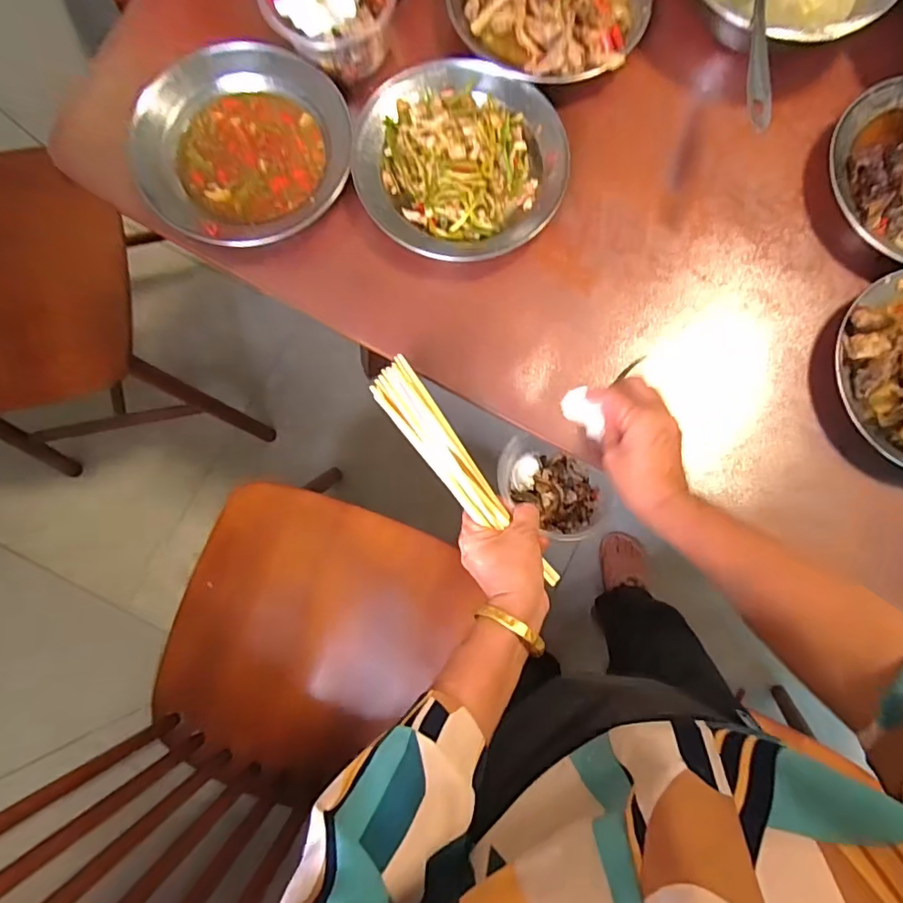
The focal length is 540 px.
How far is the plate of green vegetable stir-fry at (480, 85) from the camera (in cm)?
49.6
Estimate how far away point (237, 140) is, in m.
0.474
